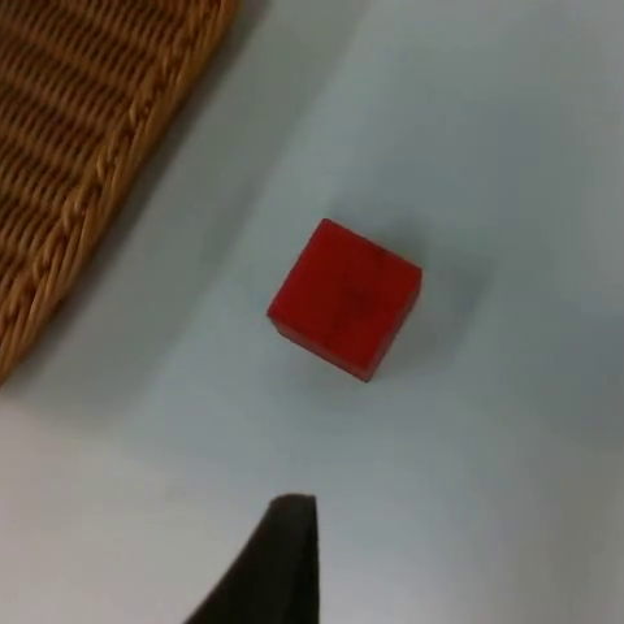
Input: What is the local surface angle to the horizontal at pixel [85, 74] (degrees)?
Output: 1°
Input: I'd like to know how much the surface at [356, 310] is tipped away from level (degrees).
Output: 1°
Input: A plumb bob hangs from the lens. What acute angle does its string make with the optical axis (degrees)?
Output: 15°
